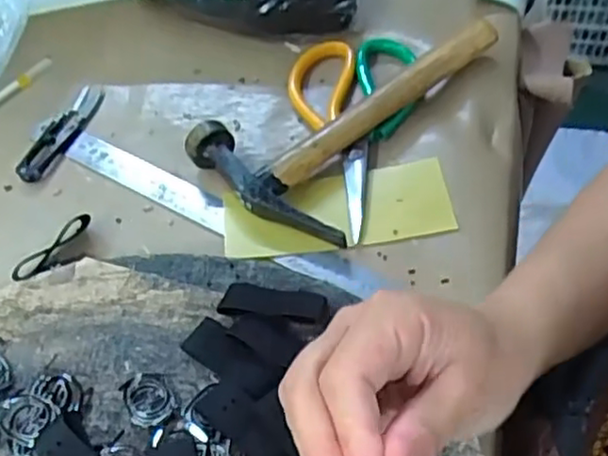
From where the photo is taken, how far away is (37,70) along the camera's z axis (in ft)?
2.040

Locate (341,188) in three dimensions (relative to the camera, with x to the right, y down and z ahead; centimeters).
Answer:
(2.9, -2.6, 48.7)

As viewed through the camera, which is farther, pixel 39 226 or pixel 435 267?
pixel 39 226

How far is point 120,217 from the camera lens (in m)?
0.499

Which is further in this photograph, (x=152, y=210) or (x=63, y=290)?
(x=152, y=210)

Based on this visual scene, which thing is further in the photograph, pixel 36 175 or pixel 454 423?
pixel 36 175

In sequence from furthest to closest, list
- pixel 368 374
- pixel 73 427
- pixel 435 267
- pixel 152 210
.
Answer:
1. pixel 152 210
2. pixel 435 267
3. pixel 73 427
4. pixel 368 374

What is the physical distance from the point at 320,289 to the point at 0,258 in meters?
0.233

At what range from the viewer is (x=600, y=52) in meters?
1.537

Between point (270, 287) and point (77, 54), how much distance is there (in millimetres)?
324

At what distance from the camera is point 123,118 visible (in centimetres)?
56.8

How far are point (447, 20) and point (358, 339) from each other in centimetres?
42.5

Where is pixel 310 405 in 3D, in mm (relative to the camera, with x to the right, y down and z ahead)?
(3, 62, 228)

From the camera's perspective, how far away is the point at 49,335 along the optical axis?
42.6 centimetres

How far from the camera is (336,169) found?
19.76 inches

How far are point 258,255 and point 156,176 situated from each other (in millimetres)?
110

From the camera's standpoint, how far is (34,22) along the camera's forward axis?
2.006 ft

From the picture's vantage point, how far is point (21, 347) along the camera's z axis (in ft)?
1.387

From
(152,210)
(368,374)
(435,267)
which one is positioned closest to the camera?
(368,374)

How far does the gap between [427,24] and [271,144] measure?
18.1 centimetres

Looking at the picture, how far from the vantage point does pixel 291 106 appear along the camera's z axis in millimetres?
550

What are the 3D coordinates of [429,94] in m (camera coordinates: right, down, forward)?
(0.096, -0.098, 0.514)

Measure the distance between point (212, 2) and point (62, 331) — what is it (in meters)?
0.304
